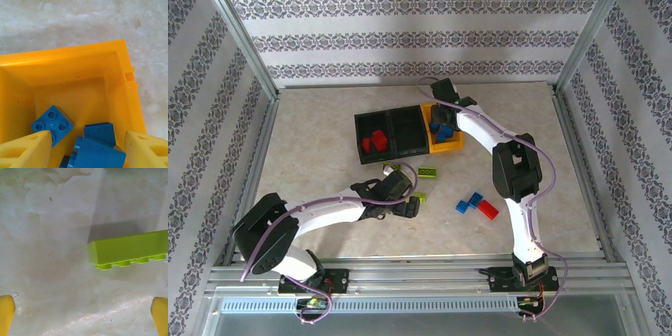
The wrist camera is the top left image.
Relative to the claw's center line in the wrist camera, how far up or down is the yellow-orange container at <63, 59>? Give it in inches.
Up by 1.6in.
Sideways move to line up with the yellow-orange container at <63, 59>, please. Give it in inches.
Left by 0.8in.
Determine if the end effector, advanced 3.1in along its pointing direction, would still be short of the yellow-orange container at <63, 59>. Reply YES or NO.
NO.
